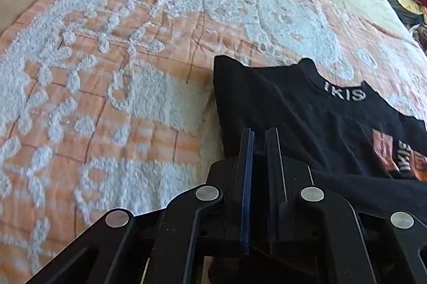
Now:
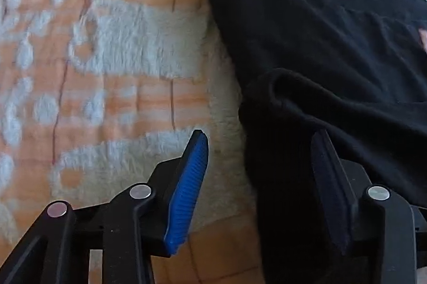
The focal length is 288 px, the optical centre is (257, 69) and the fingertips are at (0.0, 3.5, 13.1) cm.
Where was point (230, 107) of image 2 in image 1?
[213, 158]
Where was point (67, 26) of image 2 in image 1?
[109, 73]
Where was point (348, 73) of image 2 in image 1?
[300, 152]
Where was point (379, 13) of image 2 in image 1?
[340, 112]
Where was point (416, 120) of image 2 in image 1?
[342, 183]
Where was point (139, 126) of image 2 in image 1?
[151, 154]
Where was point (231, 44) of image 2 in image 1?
[223, 117]
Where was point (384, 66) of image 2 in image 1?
[332, 152]
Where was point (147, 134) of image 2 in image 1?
[155, 161]
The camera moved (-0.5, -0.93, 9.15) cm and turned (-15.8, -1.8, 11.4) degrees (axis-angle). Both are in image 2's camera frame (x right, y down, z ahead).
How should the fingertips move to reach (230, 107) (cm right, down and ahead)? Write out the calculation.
In image 1: (213, 158)
Lens distortion: too large to triangulate
Depth ≈ 19.3 cm
Right of the camera = (x - centre x) × depth / focal length = (230 - 257) × 19.3 / 288 = -1.8 cm
Down from the camera = (y - centre y) × depth / focal length = (107 - 69) × 19.3 / 288 = 2.5 cm
Offset = (right, down, depth) - fingertips = (-1.8, 2.5, 19.3) - (0.0, 3.5, 13.1) = (-1.8, -1.0, 6.2) cm
Between the fingers? no
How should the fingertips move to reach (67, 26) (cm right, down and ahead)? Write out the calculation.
In image 1: (109, 73)
Lens distortion: too large to triangulate
Depth ≈ 18.7 cm
Right of the camera ≈ -14.8 cm
Down from the camera ≈ -3.3 cm
Offset = (right, down, depth) - fingertips = (-14.8, -3.3, 18.7) - (0.0, 3.5, 13.1) = (-14.8, -6.8, 5.6) cm
Between the fingers? no
